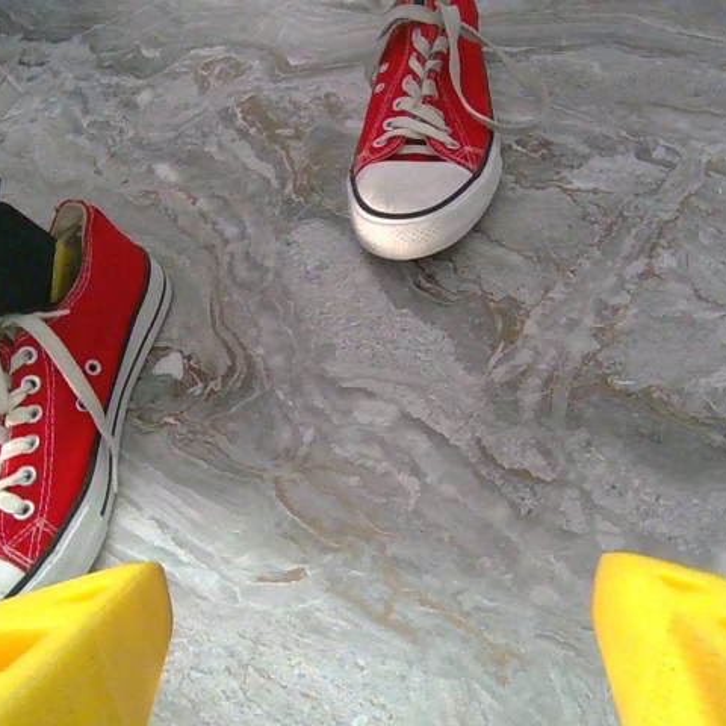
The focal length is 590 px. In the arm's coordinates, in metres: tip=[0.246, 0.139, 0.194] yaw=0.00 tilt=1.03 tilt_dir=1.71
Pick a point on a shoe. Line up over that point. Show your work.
Shoe: at (24, 513)
Going straight down, the gripper lands at: (477, 681)
Gap right in the image ≈ -0.199 m
Gap up in the image ≈ 0.071 m
Image right, in the arm's axes = (cos(yaw), sin(yaw)) = (cos(0.00), sin(0.00)) = (1.000, 0.000)
Image up, in the arm's axes = (-sin(yaw), cos(yaw)) = (0.000, 1.000)
Move = gap right * image right + gap up * image up = -0.199 * (1.000, 0.000) + 0.071 * (0.000, 1.000) = (-0.199, 0.071) m
New position = tip + move = (0.246, 0.139) + (-0.199, 0.071) = (0.047, 0.210) m
Length of the move = sqrt((-0.199)^2 + 0.071^2) = 0.211 m
Already lined up (within 0.02 m)? 0.211 >= 0.02, so no
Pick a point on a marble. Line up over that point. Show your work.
Marble: at (387, 465)
Going straight down, the gripper lands at: (477, 681)
Gap right in the image ≈ -0.035 m
Gap up in the image ≈ 0.097 m
Image right, in the arm's axes = (cos(yaw), sin(yaw)) = (cos(0.00), sin(0.00)) = (1.000, 0.000)
Image up, in the arm's axes = (-sin(yaw), cos(yaw)) = (0.000, 1.000)
Move = gap right * image right + gap up * image up = -0.035 * (1.000, 0.000) + 0.097 * (0.000, 1.000) = (-0.035, 0.097) m
New position = tip + move = (0.246, 0.139) + (-0.035, 0.097) = (0.211, 0.236) m
Length of the move = sqrt((-0.035)^2 + 0.097^2) = 0.103 m
Already lined up (within 0.02 m)? 0.103 >= 0.02, so no
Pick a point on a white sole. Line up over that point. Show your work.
White sole: at (410, 238)
Going straight down, the gripper lands at: (477, 681)
Gap right in the image ≈ -0.011 m
Gap up in the image ≈ 0.211 m
Image right, in the arm's axes = (cos(yaw), sin(yaw)) = (cos(0.00), sin(0.00)) = (1.000, 0.000)
Image up, in the arm's axes = (-sin(yaw), cos(yaw)) = (0.000, 1.000)
Move = gap right * image right + gap up * image up = -0.011 * (1.000, 0.000) + 0.211 * (0.000, 1.000) = (-0.011, 0.211) m
New position = tip + move = (0.246, 0.139) + (-0.011, 0.211) = (0.235, 0.350) m
Length of the move = sqrt((-0.011)^2 + 0.211^2) = 0.211 m
Already lined up (within 0.02 m)? 0.211 >= 0.02, so no
